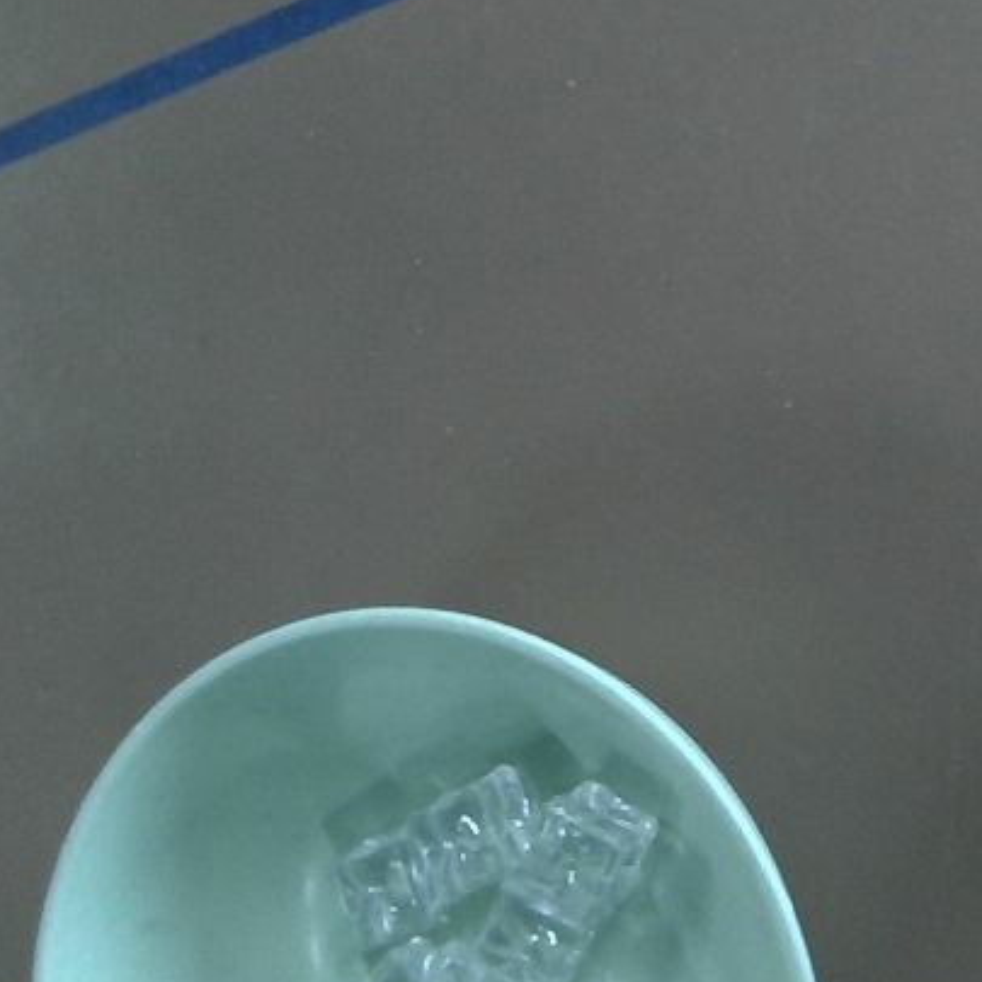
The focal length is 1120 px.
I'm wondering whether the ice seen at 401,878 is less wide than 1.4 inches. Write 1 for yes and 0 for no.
1

